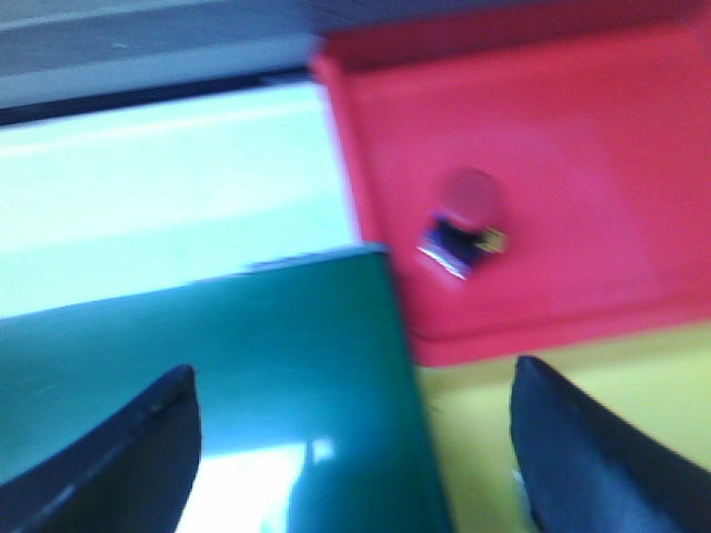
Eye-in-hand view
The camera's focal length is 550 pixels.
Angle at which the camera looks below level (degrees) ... 70
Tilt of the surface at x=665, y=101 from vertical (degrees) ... 89
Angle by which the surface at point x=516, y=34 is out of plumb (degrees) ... 2
